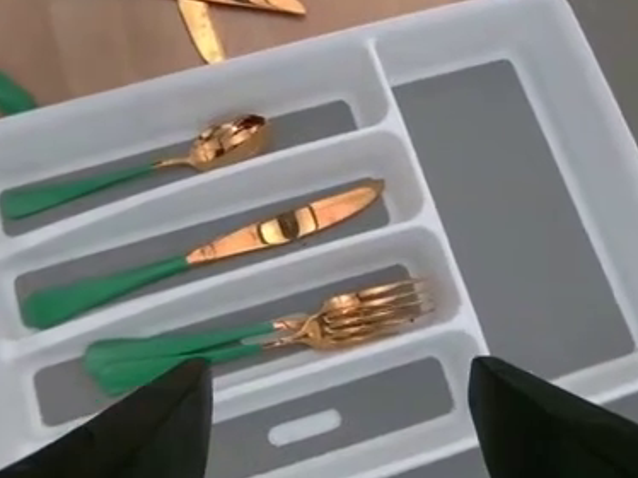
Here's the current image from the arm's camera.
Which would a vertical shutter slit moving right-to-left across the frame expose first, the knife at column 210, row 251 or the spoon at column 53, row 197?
the knife
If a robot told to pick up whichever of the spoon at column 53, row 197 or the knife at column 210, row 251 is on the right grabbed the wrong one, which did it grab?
the spoon
